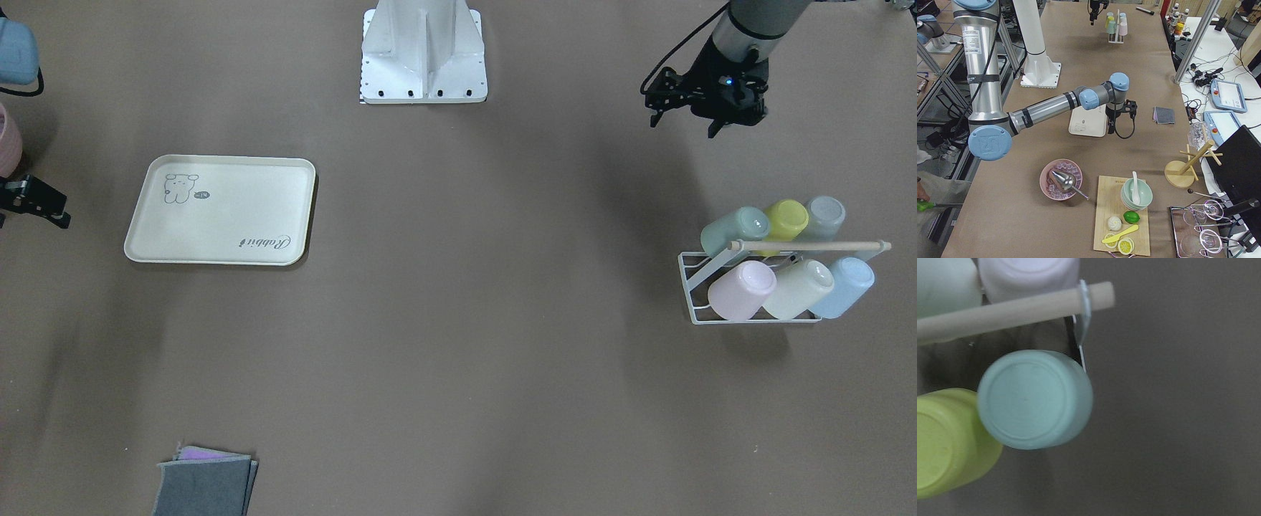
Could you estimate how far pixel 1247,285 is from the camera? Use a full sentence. Pixel 1247,285 appears at a camera distance of 305 millimeters.
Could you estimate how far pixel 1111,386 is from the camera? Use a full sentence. Pixel 1111,386 appears at a camera distance of 303 millimeters.
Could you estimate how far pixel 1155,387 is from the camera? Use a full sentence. Pixel 1155,387 appears at a camera distance of 305 millimeters.
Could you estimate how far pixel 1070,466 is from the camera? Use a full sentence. Pixel 1070,466 appears at a camera distance of 303 millimeters.
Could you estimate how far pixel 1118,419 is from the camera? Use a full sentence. Pixel 1118,419 appears at a camera distance of 304 millimeters.
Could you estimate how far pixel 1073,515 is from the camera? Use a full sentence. Pixel 1073,515 appears at a camera distance of 304 millimeters.
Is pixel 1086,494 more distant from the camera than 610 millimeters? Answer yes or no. no
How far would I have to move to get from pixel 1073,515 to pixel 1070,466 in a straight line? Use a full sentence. A string stretched from pixel 1073,515 to pixel 1070,466 would measure 43 millimeters.
